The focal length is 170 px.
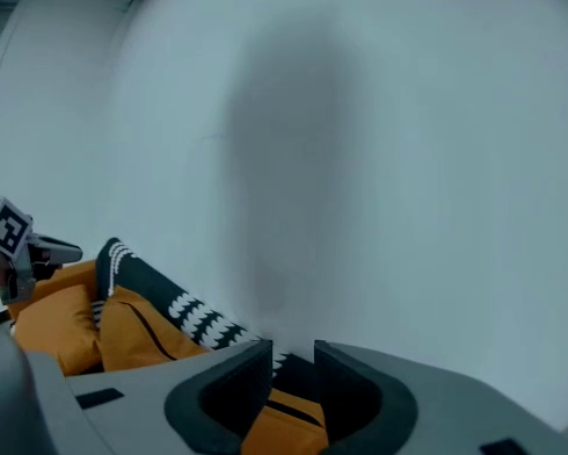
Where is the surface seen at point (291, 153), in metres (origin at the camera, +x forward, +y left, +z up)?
(0.237, -0.010, 0.102)

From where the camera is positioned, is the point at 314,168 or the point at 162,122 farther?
the point at 162,122

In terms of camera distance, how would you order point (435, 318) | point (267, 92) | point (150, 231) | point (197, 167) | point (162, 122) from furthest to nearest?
1. point (150, 231)
2. point (162, 122)
3. point (197, 167)
4. point (267, 92)
5. point (435, 318)

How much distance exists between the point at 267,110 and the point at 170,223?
0.34 metres

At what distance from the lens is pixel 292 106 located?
227mm

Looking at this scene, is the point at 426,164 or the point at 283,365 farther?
the point at 283,365

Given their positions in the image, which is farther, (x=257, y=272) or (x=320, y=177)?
(x=257, y=272)

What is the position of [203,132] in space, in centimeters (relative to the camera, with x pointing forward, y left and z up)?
(31.7, 15.8, 19.0)

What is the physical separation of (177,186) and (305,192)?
0.31m

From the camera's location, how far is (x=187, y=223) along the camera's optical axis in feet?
1.21

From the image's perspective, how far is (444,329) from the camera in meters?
0.15

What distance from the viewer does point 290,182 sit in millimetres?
242

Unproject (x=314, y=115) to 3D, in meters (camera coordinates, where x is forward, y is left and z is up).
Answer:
(0.215, -0.039, 0.150)

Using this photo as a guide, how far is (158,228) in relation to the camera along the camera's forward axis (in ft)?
1.45

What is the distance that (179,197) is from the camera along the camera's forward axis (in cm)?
37.4

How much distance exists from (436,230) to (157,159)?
0.61 meters

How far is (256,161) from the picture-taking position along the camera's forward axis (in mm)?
265

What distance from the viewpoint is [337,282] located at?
0.22 meters

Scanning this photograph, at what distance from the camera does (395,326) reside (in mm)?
186

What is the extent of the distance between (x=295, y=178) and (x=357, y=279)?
15.9 centimetres

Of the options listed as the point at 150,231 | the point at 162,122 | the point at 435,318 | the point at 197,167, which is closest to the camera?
the point at 435,318

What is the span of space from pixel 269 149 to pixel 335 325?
0.28 metres
